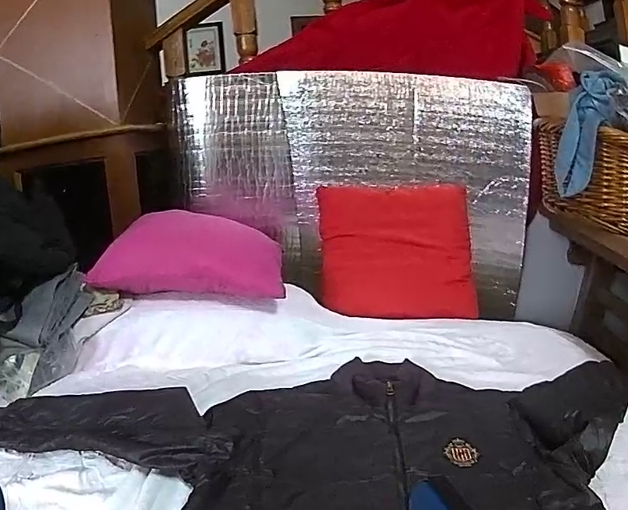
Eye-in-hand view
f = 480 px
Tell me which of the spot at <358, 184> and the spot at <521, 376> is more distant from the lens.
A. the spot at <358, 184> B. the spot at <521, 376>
A.
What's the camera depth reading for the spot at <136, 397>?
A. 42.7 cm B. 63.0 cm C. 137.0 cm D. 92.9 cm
B.
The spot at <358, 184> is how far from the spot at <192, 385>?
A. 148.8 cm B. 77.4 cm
B.
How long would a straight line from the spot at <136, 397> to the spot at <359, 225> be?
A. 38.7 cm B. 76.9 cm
B.
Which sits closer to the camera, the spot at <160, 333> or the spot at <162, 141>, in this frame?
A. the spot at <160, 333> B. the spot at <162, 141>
A.
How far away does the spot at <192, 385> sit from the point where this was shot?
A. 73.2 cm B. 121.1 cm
A.
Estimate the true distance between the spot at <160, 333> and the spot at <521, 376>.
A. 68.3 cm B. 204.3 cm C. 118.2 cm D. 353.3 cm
A.
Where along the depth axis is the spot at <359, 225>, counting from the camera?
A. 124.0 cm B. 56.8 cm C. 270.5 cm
A.
